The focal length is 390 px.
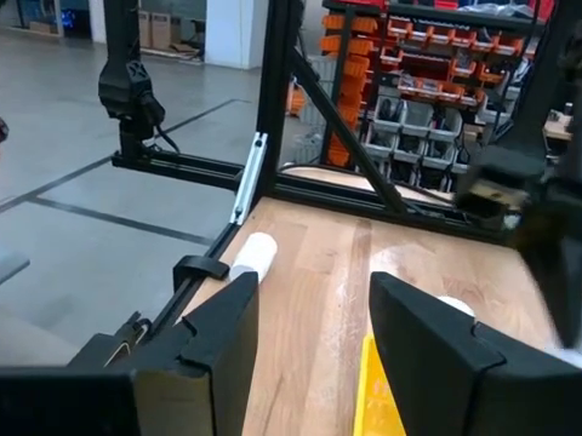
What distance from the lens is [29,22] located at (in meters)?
5.864

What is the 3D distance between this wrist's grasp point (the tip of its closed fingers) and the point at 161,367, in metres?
0.058

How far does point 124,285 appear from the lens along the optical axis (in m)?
1.657

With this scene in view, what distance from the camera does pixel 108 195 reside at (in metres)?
2.371

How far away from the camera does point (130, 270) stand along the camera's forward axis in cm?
175.4

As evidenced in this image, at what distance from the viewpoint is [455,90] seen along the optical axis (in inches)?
80.30

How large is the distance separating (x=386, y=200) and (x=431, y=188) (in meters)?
1.676

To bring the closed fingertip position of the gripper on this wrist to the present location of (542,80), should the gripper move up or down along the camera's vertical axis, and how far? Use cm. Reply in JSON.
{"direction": "up", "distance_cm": 19.4}

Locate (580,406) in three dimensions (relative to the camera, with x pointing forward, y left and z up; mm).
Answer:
(42, -30, -20)

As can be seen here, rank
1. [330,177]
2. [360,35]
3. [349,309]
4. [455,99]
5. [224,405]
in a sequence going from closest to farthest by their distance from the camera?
[224,405]
[349,309]
[330,177]
[455,99]
[360,35]

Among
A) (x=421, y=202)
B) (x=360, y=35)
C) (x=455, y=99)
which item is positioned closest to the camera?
(x=421, y=202)

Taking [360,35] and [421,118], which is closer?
[421,118]

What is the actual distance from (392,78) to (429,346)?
7.553ft

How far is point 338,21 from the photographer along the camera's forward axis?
233.9 cm

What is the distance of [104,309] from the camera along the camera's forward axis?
1.519 metres

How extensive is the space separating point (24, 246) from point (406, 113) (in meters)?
2.022

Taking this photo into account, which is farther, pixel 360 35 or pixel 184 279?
pixel 360 35

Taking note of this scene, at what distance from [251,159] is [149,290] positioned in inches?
49.23

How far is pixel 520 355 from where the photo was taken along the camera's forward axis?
0.203 ft

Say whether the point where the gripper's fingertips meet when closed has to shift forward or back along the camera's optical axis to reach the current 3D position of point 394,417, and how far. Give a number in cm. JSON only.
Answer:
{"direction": "forward", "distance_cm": 20.8}

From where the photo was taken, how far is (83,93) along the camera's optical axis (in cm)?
428.3

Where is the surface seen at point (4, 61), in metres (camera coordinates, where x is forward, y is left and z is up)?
(5.058, 3.846, 2.105)

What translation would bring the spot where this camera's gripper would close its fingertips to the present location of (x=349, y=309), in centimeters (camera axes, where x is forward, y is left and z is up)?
(32.5, -5.8, -8.2)

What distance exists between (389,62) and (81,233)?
72.67 inches

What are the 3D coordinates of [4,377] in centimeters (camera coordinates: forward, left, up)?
(3.3, 2.5, -1.4)

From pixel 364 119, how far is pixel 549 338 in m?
1.950

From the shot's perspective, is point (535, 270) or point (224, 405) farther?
point (535, 270)
